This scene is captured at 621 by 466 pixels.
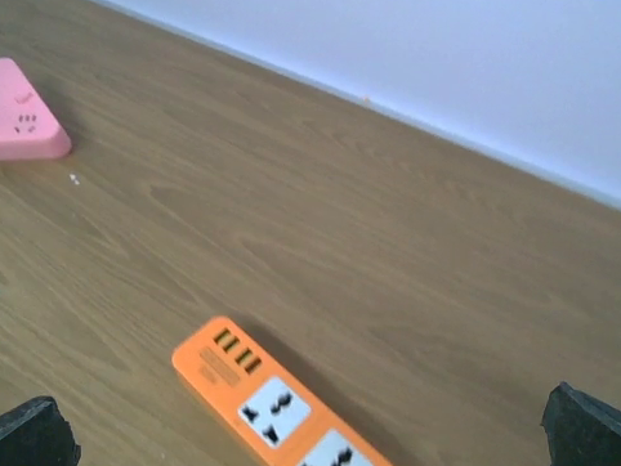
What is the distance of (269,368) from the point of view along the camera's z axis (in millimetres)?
323

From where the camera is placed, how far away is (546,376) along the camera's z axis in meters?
0.354

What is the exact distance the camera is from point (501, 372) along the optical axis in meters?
0.355

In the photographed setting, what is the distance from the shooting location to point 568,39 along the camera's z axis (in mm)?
426

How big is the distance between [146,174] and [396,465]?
34.4 cm

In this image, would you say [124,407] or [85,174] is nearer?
[124,407]

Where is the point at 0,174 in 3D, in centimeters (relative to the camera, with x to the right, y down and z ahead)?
(-30.3, -5.7, 48.9)

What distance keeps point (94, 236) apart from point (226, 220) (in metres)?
0.114

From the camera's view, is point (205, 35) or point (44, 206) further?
point (205, 35)

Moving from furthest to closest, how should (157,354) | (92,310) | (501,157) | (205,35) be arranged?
(205,35), (501,157), (92,310), (157,354)

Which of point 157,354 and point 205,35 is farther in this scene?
point 205,35

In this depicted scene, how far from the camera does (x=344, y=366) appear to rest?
358 millimetres

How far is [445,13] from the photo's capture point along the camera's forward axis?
18.63 inches

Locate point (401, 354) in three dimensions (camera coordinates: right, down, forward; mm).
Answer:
(66, 89, 365)

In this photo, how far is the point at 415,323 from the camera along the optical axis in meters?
0.381

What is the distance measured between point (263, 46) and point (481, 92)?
0.278 meters

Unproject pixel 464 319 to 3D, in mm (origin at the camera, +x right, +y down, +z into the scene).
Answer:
(118, 67, 384)

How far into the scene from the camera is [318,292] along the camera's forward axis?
0.400 metres

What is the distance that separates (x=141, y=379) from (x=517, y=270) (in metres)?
0.306

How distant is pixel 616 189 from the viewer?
48.6 centimetres

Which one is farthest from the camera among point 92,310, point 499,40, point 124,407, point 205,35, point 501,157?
point 205,35

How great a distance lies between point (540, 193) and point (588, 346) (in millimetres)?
162

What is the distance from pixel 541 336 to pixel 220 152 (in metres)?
0.337
